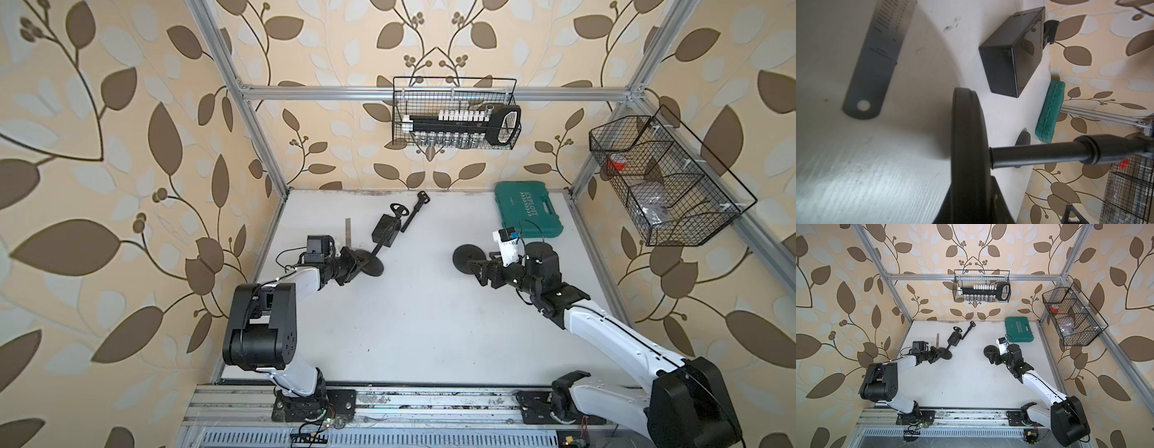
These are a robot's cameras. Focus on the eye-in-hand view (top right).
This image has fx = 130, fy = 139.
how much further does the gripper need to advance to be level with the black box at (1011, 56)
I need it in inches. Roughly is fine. 3 inches from the fingertips.
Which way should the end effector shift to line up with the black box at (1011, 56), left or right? My answer: right.
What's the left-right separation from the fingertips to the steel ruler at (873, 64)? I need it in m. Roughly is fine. About 0.07 metres to the left.
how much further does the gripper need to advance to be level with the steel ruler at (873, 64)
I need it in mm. The steel ruler at (873, 64) is 25 millimetres ahead.
